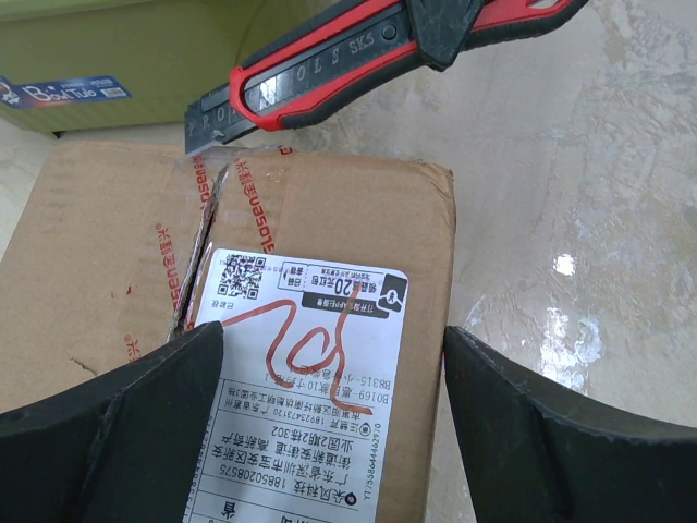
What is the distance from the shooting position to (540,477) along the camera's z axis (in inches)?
2.86

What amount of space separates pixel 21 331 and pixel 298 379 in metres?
0.110

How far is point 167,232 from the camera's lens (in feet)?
0.538

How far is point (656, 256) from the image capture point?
31.7cm

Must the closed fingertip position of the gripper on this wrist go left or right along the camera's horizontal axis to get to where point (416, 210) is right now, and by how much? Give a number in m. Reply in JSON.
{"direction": "right", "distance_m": 0.030}

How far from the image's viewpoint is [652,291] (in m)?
0.309

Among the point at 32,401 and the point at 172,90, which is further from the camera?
the point at 172,90

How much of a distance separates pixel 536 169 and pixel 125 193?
308 mm

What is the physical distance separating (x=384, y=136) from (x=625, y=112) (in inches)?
8.07

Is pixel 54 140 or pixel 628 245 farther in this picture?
pixel 54 140

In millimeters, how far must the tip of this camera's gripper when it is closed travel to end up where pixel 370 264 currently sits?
28

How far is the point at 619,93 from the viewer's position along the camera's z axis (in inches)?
14.29

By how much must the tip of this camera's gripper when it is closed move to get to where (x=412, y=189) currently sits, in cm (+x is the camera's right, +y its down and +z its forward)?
(2.9, -5.2, 0.8)

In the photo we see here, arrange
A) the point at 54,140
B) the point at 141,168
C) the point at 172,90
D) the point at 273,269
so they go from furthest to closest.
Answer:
the point at 54,140, the point at 172,90, the point at 141,168, the point at 273,269

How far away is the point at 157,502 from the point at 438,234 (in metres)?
0.112

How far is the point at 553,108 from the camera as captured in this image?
1.206 feet

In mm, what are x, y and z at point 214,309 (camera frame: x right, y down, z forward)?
(-51, 16, 151)

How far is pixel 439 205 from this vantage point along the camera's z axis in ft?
0.500

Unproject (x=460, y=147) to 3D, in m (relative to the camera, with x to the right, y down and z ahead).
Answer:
(0.091, -0.102, 0.368)

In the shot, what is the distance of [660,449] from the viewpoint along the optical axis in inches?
1.76

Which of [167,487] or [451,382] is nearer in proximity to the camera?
[167,487]

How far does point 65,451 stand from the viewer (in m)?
0.067

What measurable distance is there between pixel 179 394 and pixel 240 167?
0.309 feet

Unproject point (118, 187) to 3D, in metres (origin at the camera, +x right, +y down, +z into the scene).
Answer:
(-0.098, -0.032, 0.174)

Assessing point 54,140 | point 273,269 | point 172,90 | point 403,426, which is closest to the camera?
point 403,426

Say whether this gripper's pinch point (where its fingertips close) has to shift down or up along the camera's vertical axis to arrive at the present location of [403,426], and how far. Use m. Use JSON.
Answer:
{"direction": "down", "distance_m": 0.026}

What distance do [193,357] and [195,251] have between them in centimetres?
5.3
